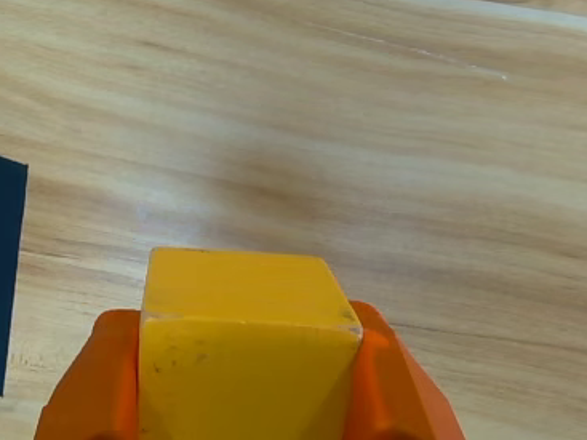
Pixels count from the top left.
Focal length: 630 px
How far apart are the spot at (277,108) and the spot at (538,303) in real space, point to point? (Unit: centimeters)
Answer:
I'd say 12.6 centimeters.
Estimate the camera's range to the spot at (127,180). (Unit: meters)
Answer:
About 0.240 meters from the camera.
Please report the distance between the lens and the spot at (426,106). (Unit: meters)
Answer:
The camera is 0.240 meters from the spot at (426,106).
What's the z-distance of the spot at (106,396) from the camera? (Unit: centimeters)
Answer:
The spot at (106,396) sits about 10.5 centimeters away.
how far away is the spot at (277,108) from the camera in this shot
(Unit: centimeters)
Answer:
It's 23.8 centimeters away.
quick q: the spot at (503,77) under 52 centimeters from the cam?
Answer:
yes
